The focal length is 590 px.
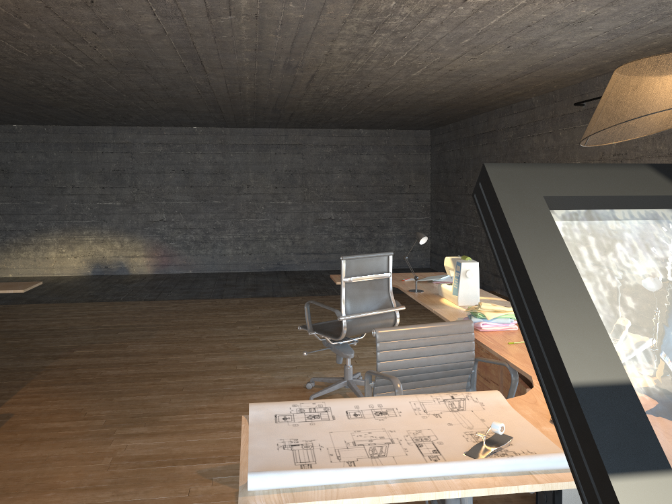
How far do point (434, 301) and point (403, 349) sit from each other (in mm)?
1232

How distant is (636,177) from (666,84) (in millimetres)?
1806

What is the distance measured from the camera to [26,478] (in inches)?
122

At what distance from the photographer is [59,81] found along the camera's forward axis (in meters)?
5.84

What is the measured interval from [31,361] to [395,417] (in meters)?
4.23

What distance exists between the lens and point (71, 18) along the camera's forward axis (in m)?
3.61

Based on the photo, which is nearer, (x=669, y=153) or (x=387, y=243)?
(x=669, y=153)

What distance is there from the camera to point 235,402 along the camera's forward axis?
162 inches

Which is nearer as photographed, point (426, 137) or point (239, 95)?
point (239, 95)

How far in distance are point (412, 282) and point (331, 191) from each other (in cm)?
653

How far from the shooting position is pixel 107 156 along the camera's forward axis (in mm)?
10260

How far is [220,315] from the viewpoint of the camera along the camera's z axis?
6.85m

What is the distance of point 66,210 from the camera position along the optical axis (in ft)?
33.7

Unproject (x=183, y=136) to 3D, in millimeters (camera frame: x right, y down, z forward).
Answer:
(-2709, -2038, 10399)

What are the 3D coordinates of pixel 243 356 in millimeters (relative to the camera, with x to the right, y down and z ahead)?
(-795, 892, 5196)

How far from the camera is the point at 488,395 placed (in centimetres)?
206

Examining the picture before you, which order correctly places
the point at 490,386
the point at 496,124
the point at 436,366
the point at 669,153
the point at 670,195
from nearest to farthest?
the point at 670,195, the point at 436,366, the point at 490,386, the point at 669,153, the point at 496,124

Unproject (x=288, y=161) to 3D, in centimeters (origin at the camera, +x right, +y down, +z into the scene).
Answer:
(-87, -164, 1070)

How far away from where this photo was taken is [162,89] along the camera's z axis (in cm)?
629

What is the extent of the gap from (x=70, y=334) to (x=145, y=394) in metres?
2.13

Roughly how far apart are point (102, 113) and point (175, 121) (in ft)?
4.31

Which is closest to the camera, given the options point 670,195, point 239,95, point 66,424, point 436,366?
point 670,195

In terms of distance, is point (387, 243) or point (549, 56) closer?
point (549, 56)
